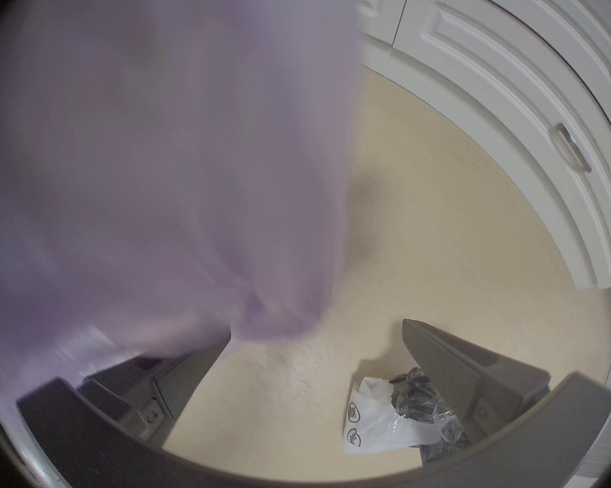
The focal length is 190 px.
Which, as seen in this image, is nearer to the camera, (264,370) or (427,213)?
(264,370)

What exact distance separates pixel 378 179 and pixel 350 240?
0.319ft

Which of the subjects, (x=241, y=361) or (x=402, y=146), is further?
(x=402, y=146)

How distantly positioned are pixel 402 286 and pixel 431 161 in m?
0.203

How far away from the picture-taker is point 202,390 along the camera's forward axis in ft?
0.616

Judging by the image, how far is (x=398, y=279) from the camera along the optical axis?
8.29 inches

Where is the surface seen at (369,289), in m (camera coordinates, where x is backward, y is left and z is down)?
(-0.209, -0.074, 0.053)

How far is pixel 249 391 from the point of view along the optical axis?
0.615ft

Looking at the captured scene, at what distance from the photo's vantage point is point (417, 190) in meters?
0.233

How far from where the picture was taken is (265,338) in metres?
0.199

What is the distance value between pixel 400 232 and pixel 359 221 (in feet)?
0.183

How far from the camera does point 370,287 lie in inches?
8.24

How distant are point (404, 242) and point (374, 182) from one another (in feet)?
0.295

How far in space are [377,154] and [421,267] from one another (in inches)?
6.71

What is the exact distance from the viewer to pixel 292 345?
0.197 metres

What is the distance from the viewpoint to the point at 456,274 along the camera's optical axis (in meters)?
0.210

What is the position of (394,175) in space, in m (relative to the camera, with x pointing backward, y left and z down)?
(-0.239, -0.125, -0.096)

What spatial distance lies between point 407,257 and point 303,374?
0.187m

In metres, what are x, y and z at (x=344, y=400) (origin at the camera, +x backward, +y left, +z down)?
(-0.184, -0.045, 0.187)

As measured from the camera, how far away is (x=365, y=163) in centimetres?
24.2

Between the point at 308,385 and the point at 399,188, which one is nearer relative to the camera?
the point at 308,385
